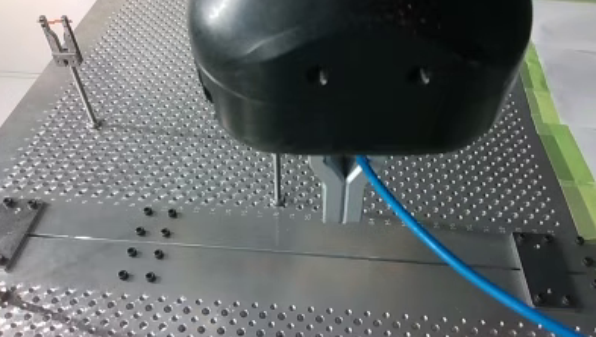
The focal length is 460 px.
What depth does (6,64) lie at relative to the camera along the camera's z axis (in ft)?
6.119

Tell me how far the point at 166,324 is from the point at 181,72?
44.8cm

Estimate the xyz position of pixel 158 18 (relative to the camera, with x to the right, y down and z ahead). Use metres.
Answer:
(-0.266, -0.285, 0.899)

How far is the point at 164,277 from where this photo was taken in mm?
512

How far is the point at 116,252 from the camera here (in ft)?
1.748

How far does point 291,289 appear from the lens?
503mm

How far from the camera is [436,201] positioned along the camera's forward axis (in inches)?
23.41

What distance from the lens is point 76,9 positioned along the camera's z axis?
1669mm

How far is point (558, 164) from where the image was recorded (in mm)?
643

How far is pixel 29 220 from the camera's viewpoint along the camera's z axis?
0.557m

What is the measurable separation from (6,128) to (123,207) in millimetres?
248

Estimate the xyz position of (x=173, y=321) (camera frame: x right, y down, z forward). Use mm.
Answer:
(-129, 159, 478)

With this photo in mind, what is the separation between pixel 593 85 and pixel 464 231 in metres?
0.426

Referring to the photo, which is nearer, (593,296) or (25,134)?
(593,296)

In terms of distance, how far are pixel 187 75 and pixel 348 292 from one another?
1.530ft

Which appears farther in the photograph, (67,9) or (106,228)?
(67,9)

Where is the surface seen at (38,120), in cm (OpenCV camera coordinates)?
(-38.0, -7.0, 68.9)

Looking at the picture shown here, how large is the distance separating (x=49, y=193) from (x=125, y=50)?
0.328 m

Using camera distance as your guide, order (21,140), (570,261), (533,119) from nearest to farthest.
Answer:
(570,261)
(21,140)
(533,119)

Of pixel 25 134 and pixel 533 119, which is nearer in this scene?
pixel 25 134

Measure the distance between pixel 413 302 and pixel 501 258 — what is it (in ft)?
0.417

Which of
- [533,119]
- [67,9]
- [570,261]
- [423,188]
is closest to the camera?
[570,261]

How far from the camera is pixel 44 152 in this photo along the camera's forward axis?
644 millimetres
